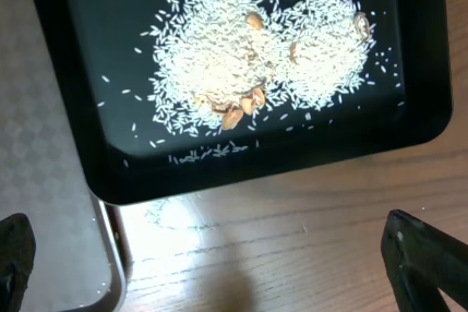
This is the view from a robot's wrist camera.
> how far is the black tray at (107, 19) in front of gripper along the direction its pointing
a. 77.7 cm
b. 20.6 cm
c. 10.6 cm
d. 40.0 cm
b
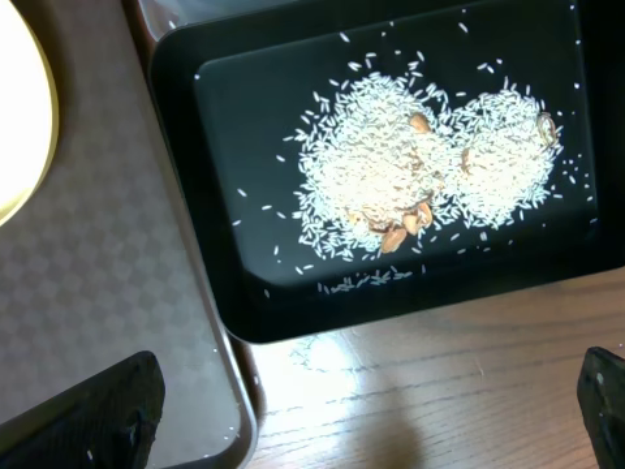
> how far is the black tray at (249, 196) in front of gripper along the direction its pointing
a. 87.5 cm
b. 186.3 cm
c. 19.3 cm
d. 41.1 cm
c
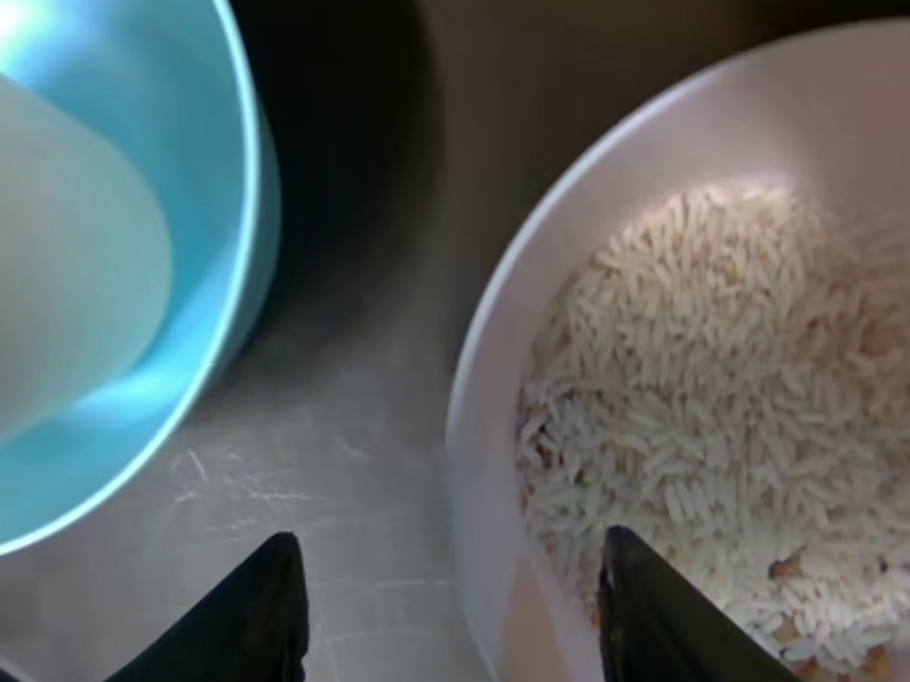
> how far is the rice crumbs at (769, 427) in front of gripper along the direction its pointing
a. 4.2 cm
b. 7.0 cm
a
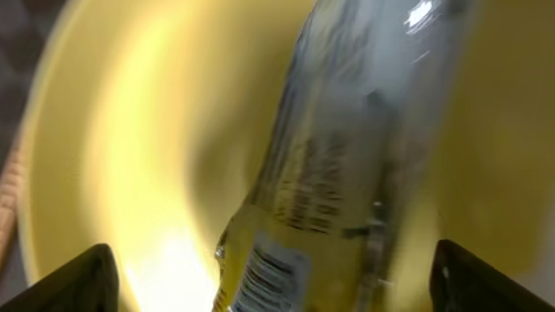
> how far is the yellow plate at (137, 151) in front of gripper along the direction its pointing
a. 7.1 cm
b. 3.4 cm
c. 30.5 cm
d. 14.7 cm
b
